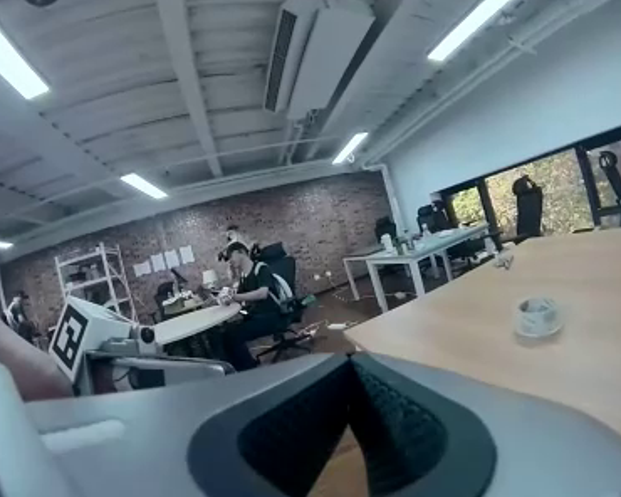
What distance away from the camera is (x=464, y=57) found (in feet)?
7.415

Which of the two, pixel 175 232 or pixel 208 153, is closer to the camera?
pixel 208 153

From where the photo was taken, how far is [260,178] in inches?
178.67

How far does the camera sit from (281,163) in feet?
14.733

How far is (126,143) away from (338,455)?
3.859 m

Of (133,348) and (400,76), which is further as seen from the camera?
(400,76)

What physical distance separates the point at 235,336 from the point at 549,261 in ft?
7.084

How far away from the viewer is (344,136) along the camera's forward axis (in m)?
4.166

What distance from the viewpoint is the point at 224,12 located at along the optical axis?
1468mm

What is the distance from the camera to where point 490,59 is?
5.768 feet

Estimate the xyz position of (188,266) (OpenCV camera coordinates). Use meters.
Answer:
(-2.181, 0.328, 4.454)

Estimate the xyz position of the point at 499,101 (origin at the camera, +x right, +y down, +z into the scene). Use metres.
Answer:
(2.334, -1.857, 2.354)

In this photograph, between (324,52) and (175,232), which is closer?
(324,52)

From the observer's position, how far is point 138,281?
427.7 centimetres

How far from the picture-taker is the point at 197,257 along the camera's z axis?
176.59 inches

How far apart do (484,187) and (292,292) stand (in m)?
3.108

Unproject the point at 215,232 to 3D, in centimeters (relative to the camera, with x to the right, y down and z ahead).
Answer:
(-171.5, -27.4, 454.3)

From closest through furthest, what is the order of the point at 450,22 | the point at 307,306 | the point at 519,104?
the point at 450,22 → the point at 519,104 → the point at 307,306

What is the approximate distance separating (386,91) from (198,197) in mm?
3550

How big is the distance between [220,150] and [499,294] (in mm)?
4054

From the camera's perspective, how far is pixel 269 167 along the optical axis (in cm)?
460.6

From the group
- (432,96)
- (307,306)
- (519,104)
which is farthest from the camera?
(307,306)

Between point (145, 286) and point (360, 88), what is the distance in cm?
474.6
